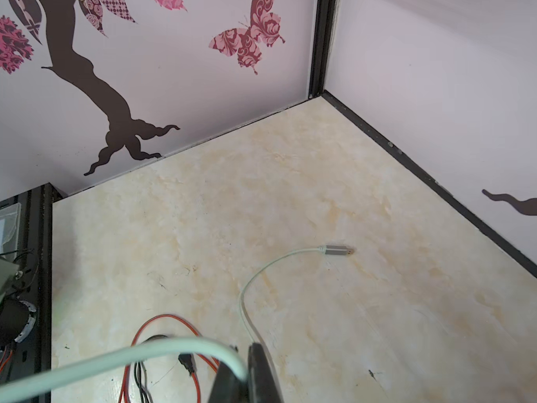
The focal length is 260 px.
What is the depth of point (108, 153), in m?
0.641
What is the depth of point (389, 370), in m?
0.346
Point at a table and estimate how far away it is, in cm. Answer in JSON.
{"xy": [366, 168], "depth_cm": 54.5}
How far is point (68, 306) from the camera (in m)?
0.444
